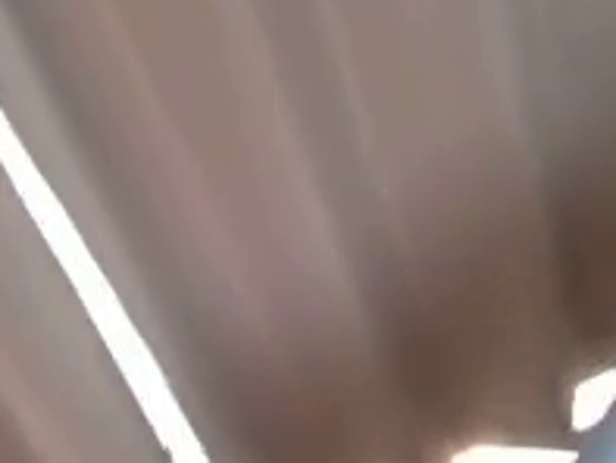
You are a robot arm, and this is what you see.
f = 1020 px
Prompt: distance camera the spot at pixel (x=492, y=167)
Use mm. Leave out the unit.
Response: 957

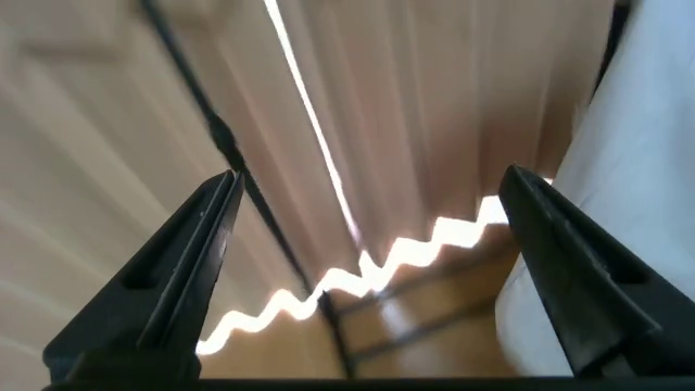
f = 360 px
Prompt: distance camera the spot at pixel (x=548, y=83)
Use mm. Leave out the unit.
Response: 906

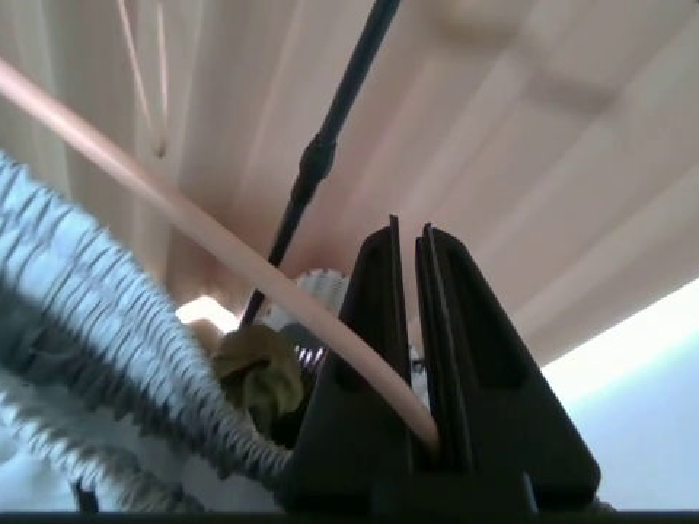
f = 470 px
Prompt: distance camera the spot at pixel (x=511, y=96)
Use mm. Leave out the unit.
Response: 651

